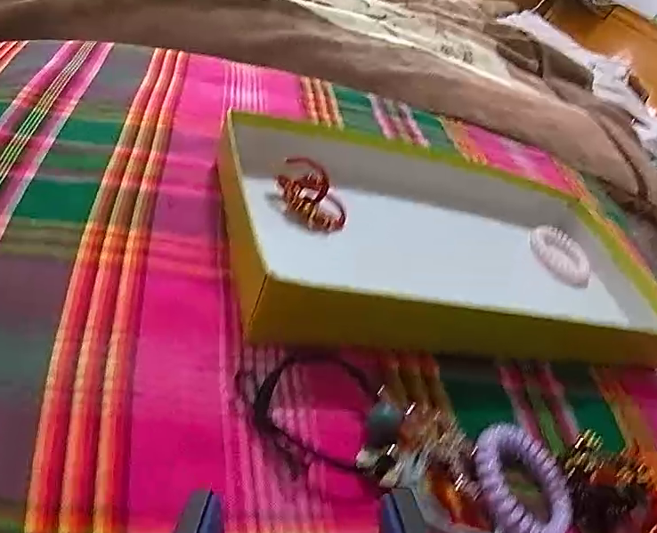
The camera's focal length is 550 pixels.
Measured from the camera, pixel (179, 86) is 0.389 m away.
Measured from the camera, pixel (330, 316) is 0.210 m away.
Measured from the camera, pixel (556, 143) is 0.924 m away.
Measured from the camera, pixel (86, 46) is 0.404 m away.
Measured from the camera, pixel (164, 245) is 0.242 m away.
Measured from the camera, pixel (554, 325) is 0.247 m away.
